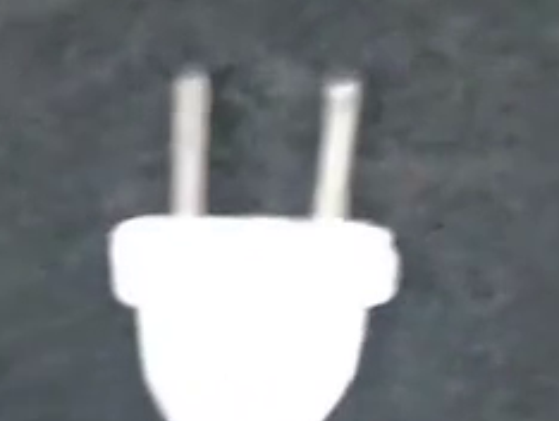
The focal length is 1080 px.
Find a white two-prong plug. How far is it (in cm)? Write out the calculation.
Location: (252, 307)
Endpoints: (138, 347), (395, 290)
Span in the image = √((395 - 138)² + (347 - 290)²) = 263 px
Actual span ≈ 2.5 cm
Distance from the camera = focal length × actual span / span in the image = 1080 × 2.5 / 263 = 10.3 cm
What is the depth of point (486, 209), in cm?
10.3
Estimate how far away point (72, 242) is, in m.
0.104
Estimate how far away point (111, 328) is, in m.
0.108
